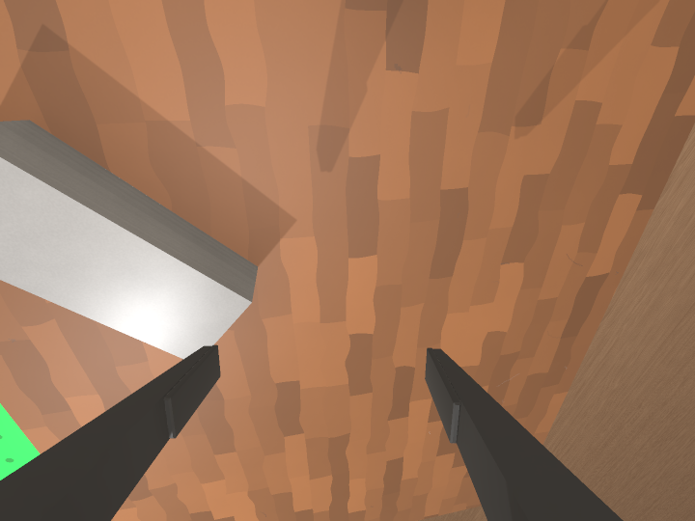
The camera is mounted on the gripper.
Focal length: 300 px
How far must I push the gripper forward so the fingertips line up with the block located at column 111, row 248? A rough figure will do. 17 millimeters
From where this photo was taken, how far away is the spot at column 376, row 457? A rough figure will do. 275 millimeters
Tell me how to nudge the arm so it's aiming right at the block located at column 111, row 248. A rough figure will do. 82 millimeters to the left and 37 millimeters up
